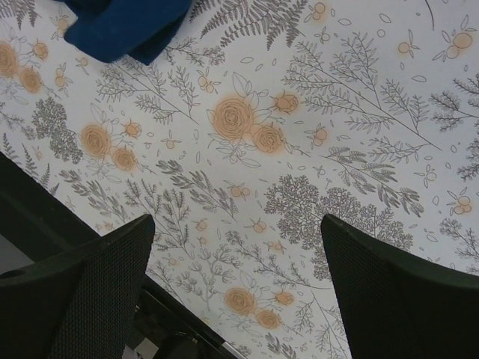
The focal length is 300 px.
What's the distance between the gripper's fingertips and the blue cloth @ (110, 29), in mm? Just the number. 203
